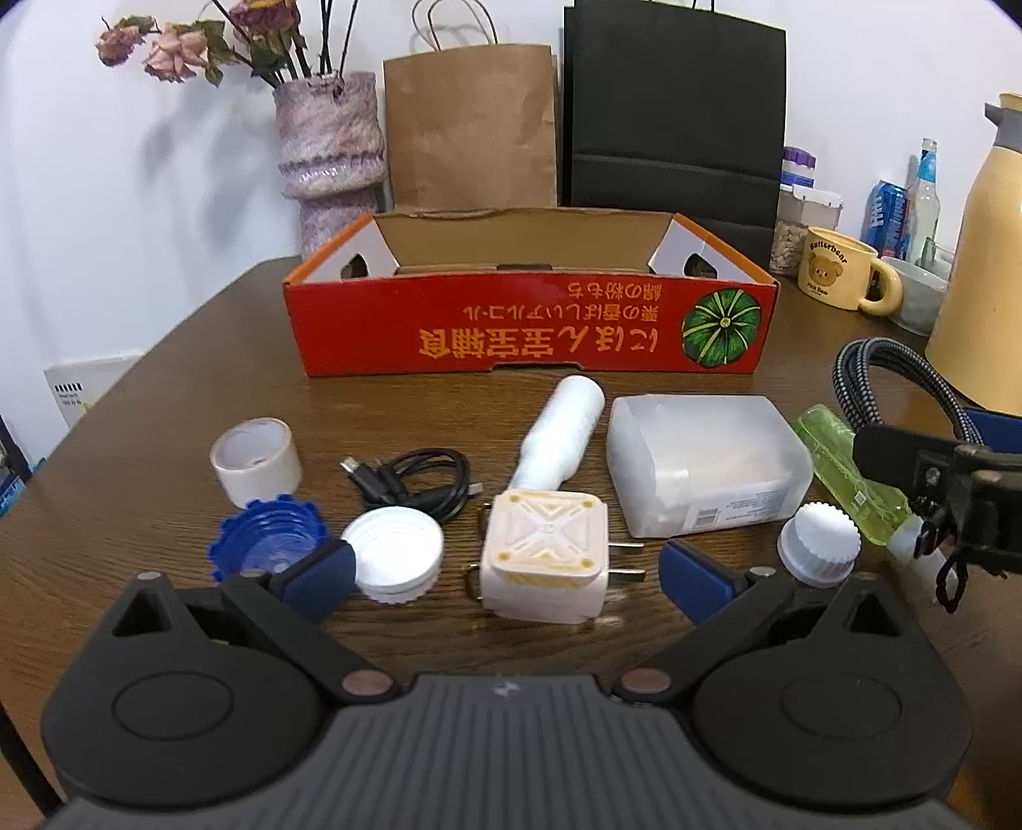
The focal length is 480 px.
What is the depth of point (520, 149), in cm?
48.2
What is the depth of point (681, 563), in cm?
12.2
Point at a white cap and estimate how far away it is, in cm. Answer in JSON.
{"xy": [817, 543], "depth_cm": 16.9}
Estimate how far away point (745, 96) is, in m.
0.387
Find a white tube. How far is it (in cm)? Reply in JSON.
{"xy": [555, 445], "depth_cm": 21.3}
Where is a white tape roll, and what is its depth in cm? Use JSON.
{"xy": [271, 465], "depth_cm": 20.5}
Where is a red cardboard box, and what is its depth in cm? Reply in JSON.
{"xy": [591, 289], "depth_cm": 27.5}
